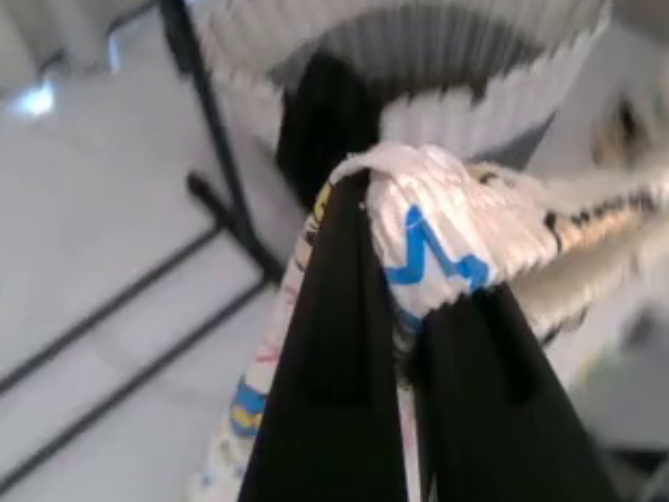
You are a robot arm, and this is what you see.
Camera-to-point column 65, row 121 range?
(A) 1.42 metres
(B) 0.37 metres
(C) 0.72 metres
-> (A) 1.42 metres
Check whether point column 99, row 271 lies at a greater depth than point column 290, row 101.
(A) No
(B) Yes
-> (B) Yes
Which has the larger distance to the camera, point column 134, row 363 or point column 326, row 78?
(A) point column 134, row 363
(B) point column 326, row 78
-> (A) point column 134, row 363
